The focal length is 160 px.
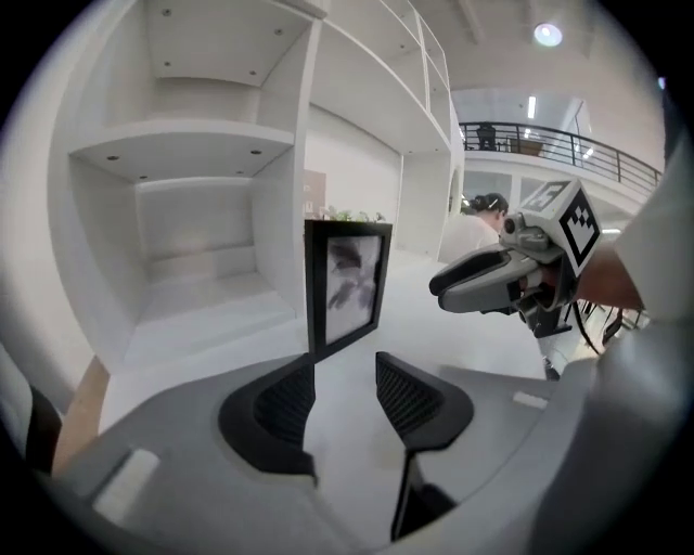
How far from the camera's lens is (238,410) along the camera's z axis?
0.126 ft

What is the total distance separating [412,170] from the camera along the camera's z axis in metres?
0.708

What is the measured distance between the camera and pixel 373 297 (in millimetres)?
220

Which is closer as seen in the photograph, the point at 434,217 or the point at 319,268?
the point at 319,268

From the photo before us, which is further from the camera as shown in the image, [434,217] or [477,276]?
[434,217]

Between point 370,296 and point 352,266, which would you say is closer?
point 352,266

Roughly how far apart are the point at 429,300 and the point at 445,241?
57.0 cm

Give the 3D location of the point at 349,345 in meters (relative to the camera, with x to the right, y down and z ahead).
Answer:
(0.004, 0.094, 0.211)

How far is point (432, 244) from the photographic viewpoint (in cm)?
73.9

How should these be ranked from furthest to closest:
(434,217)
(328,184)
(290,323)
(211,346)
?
1. (434,217)
2. (328,184)
3. (290,323)
4. (211,346)

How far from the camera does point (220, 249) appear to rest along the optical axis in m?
0.331

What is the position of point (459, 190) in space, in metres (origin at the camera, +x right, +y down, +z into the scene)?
(1.331, -1.017, 1.581)

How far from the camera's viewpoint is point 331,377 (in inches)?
6.35

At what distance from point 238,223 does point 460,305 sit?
1.506ft

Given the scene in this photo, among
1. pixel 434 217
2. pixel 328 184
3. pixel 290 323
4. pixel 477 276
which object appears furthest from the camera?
pixel 434 217

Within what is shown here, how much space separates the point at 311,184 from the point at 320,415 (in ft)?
1.539

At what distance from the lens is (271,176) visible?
0.231m

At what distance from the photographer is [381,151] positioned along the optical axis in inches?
24.04

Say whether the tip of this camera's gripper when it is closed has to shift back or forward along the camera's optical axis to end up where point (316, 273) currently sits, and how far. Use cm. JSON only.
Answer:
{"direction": "forward", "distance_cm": 3.3}

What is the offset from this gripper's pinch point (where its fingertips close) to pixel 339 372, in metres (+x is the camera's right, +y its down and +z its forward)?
(-0.016, 0.056, 0.059)

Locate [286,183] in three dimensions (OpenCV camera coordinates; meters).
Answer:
(-0.081, -0.125, 0.197)

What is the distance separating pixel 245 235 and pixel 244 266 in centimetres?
7.8

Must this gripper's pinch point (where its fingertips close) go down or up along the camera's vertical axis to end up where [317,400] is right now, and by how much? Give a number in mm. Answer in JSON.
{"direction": "down", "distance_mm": 67}

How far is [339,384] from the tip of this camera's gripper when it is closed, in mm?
78

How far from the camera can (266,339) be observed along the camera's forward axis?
0.665ft

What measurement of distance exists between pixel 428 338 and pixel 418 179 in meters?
0.782

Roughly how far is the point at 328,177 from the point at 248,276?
0.388m
